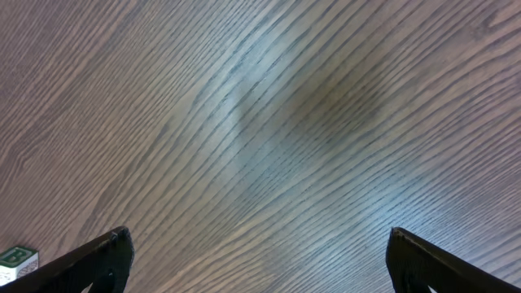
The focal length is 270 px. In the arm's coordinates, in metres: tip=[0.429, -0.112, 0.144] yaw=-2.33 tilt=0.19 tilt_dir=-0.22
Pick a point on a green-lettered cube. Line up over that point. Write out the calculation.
Green-lettered cube: pixel (19, 259)
Where the gripper would land: (275, 141)
Offset right in the picture ≈ -0.288 m
Offset up in the picture ≈ -0.144 m
Picture right, in the arm's axes = (cos(yaw), sin(yaw)) = (cos(-2.33), sin(-2.33)) = (-0.688, -0.725)
Picture up, in the arm's axes = (-sin(yaw), cos(yaw)) = (0.725, -0.688)
Move = offset right × picture right + offset up × picture up = -0.288 × (-0.688, -0.725) + (-0.144) × (0.725, -0.688) = (0.094, 0.308) m
Target = tip + move = (0.429, -0.112) + (0.094, 0.308) = (0.523, 0.196) m
Length of the move = √(0.094² + 0.308²) = 0.322 m
Lined up already (within 0.02 m)? 0.322 ≥ 0.02, so no
